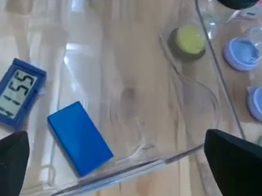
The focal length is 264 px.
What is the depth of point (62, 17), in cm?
30.6
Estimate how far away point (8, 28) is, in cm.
28.8
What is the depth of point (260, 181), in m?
0.076
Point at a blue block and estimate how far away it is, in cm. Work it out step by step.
Pixel: (80, 137)
Edge pixels: (61, 109), (97, 168)
Size in the image = √((97 - 61)² + (168 - 109)²) = 69 px
Real size ≈ 6.1 cm
Distance = focal length · real size / size in the image = 264 · 6.1 / 69 = 23.3 cm
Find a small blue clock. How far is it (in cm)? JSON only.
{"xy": [13, 93], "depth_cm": 24.2}
